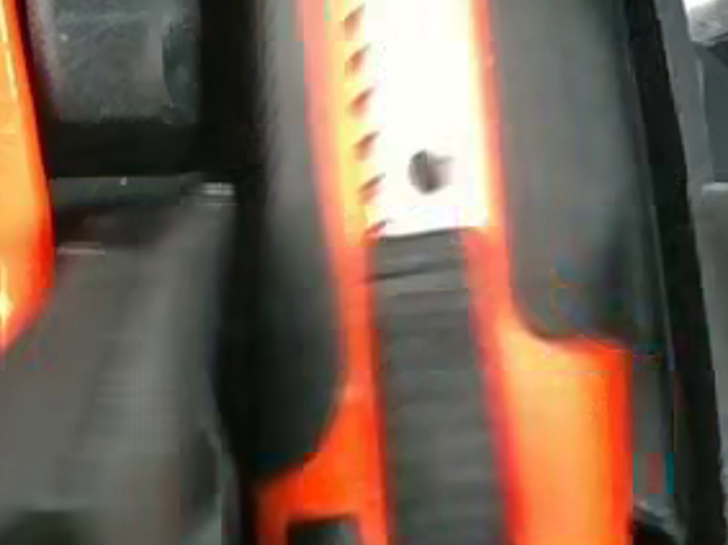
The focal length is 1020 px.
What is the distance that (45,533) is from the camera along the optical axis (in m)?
0.065

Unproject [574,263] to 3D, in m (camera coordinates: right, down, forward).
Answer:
(0.021, -0.001, 0.101)

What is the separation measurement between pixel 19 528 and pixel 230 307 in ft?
0.146

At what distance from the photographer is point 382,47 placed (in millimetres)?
102

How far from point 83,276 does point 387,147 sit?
3.1cm

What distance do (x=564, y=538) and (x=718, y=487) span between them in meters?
0.020

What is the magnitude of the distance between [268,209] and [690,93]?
1.94 inches

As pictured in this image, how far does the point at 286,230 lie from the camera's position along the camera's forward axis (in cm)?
10.4

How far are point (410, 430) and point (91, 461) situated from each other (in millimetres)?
36

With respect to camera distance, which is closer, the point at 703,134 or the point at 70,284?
the point at 70,284

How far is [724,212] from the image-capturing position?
0.103m

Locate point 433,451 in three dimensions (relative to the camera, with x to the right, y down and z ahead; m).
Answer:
(0.006, 0.016, 0.096)

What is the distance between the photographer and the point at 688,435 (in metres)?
0.108

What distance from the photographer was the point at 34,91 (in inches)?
3.99

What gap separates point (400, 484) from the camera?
96 millimetres

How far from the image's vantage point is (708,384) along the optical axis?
10.6 cm

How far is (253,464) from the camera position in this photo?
0.340 feet

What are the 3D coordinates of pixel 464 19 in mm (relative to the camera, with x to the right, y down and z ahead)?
(10, -26, 102)

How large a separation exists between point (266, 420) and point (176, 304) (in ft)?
0.065
